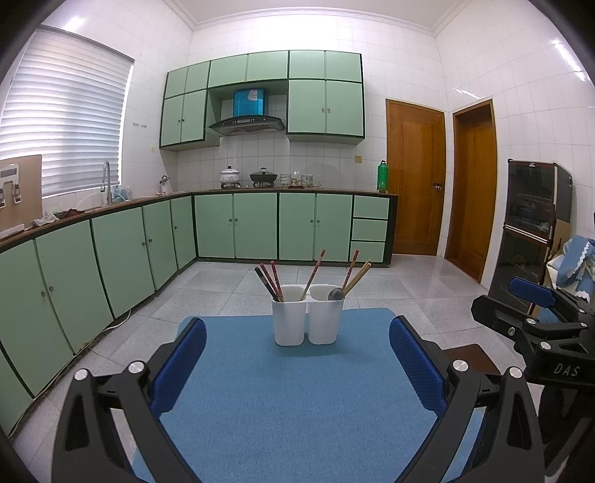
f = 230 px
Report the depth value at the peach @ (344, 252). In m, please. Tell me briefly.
I can't tell, because I don't see any peach.
At which pixel can you see a blue mat, and how far away, in m?
(297, 401), 0.33 meters
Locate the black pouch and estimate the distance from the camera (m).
I can't tell, because I don't see any black pouch.
Point to the white two-compartment utensil holder, then give the depth in m.
(289, 323), 0.45 meters
